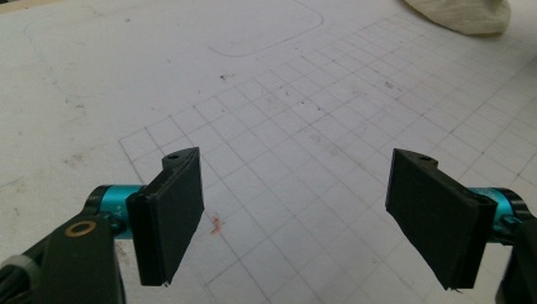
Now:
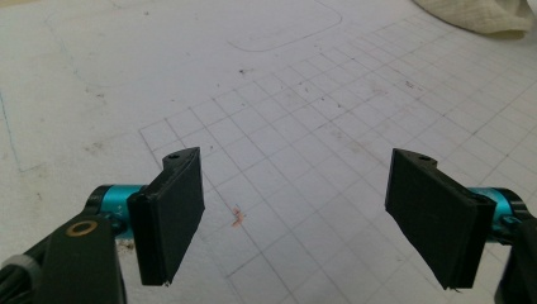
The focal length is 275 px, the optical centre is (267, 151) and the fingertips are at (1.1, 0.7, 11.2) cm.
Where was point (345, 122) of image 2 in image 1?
[324, 125]
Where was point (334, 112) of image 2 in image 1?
[314, 115]
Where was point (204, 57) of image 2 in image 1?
[185, 64]
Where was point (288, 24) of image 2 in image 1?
[269, 27]
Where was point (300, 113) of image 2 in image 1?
[280, 117]
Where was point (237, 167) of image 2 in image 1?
[216, 175]
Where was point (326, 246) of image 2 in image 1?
[303, 250]
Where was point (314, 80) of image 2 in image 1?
[295, 83]
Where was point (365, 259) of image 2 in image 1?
[342, 262]
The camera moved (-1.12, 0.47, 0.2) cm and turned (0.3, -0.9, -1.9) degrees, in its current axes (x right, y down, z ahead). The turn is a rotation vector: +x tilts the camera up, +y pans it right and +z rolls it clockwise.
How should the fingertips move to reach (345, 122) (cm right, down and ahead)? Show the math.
Match in image 1: (324, 125)
Lens distortion: small
With the camera's turn undone = (324, 125) rotated by (-0.3, 0.9, 1.9) degrees = (329, 128)
Parallax in x = 329 - 345 = -16 px
Pixels from centre = 329 - 267 = 62 px
Depth = (focal length · move right - pixels from centre · move ahead) / parallax = (275 · (-1.12) - 62 · 0.2) / (-16) = (-308 - 12.4) / (-16) = -320.4 / (-16) = 20.0 cm
Right of the camera = (x - centre x) · depth / focal length = (345 - 267) · 20.0 / 275 = 5.7 cm
Down from the camera = (y - centre y) · depth / focal length = (122 - 151) · 20.0 / 275 = -2.1 cm
From the fingertips = (right, down, depth) - fingertips = (5.7, -2.1, 20.0) - (1.1, 0.7, 11.2) = (4.6, -2.8, 8.8) cm
Between the fingers? no
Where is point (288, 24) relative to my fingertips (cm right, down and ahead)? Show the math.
Match in image 1: (269, 27)
Lens distortion: small, but the parallax is too slight for a reliable depth
Estimated depth ≈ 30.7 cm
Right of the camera = (x - centre x) · depth / focal length = (288 - 267) · 30.7 / 275 = 2.3 cm
Down from the camera = (y - centre y) · depth / focal length = (24 - 151) · 30.7 / 275 = -14.2 cm
From the fingertips = (right, down, depth) - fingertips = (2.3, -14.2, 30.7) - (1.1, 0.7, 11.2) = (1.2, -14.9, 19.5) cm
Between the fingers? no
